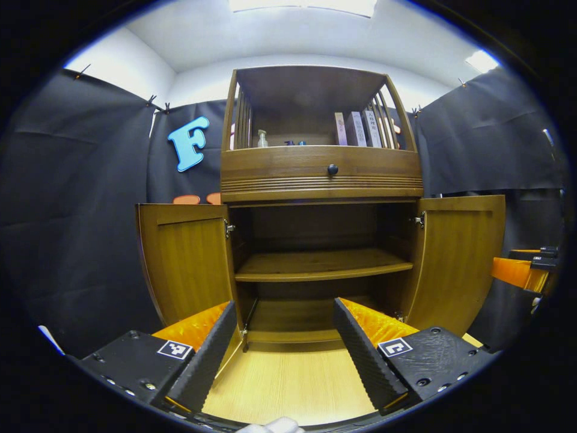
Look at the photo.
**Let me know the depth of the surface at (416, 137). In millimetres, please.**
Around 969 mm.

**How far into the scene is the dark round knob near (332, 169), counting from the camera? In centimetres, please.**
Around 42.2 cm.

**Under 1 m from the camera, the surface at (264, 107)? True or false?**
True.

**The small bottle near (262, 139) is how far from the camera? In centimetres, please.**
Around 73.9 cm.

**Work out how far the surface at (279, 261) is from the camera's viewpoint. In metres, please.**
Around 0.625 m.

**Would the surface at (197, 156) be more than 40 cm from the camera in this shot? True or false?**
True.

